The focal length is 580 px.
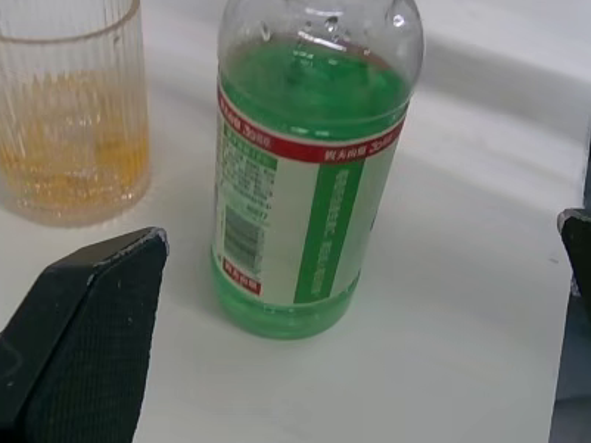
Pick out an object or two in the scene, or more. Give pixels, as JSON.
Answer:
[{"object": "glass", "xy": [58, 91]}]

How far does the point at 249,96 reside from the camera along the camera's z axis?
0.552ft

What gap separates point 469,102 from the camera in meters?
0.368

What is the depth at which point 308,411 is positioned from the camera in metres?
0.214

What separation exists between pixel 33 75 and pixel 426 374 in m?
0.186

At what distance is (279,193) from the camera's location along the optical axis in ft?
0.604

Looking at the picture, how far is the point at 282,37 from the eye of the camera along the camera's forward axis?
0.160 m

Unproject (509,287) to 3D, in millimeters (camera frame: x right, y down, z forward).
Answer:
(97, 30, 262)

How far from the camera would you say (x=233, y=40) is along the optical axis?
16.8 centimetres

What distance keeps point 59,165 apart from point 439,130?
21.2cm

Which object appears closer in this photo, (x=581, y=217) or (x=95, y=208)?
(x=581, y=217)

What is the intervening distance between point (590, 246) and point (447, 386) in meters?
0.151

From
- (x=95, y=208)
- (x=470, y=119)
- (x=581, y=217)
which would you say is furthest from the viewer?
(x=470, y=119)

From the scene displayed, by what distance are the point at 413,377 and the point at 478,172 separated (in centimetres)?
13.7

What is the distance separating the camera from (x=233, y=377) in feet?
0.724

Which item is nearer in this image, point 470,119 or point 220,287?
point 220,287

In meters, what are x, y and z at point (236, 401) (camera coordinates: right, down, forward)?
(-0.021, 0.065, 0.215)

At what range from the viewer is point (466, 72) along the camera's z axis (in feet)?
1.290
